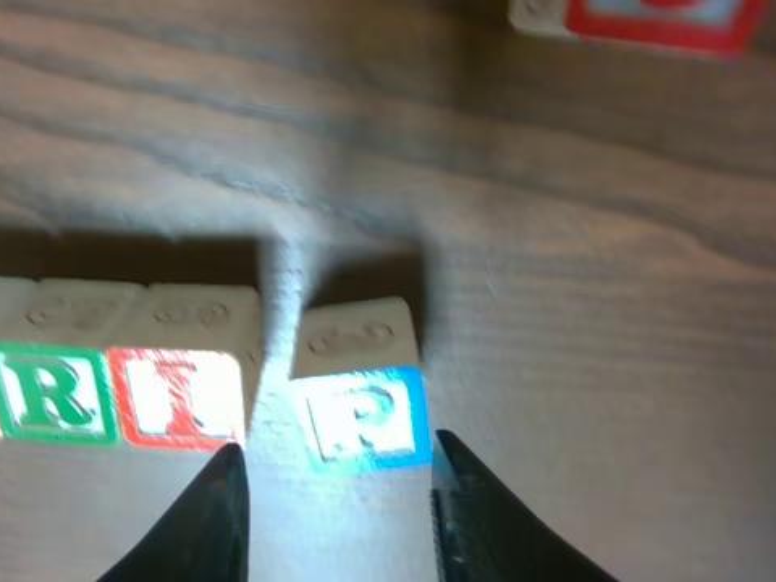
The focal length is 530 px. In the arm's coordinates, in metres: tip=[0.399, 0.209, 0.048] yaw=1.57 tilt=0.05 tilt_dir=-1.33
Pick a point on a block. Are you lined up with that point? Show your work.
Block: pixel (356, 385)
Going straight down, the gripper lands at: (329, 393)
Error right in the image ≈ 0.006 m
Error up in the image ≈ 0.003 m
Image right, in the arm's axes = (cos(yaw), sin(yaw)) = (cos(1.57), sin(1.57)) = (0.001, 1.000)
Image up, in the arm's axes = (-sin(yaw), cos(yaw)) = (-1.000, 0.001)
Move = error right × image right + error up × image up = 0.006 × (0.001, 1.000) + 0.003 × (-1.000, 0.001) = (-0.003, 0.006) m
Goal = tip + move = (0.399, 0.209) + (-0.003, 0.006) = (0.396, 0.215) m
Length of the move = √((-0.003)² + 0.006²) = 0.007 m
Lined up (within 0.02 m)? 0.007 < 0.02, so yes
